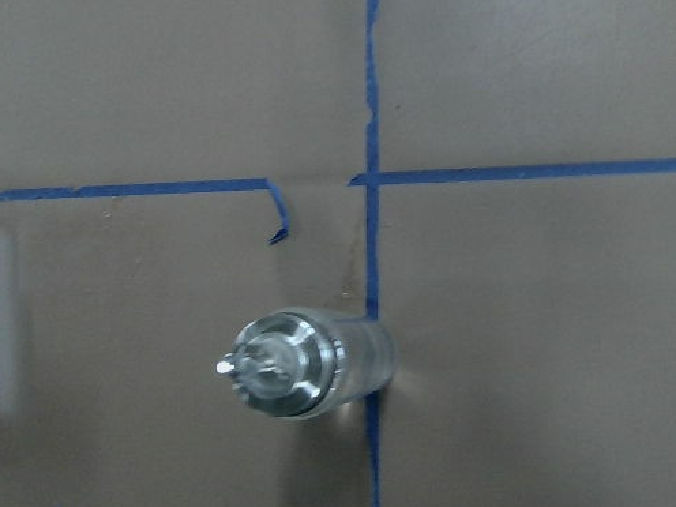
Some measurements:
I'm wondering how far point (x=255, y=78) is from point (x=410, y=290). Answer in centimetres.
22.2 cm
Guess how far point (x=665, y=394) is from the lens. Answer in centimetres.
42.5 cm
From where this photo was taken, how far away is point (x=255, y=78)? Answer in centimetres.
52.9 cm
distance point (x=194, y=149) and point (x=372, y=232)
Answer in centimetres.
17.2 cm
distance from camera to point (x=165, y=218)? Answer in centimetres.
53.6 cm
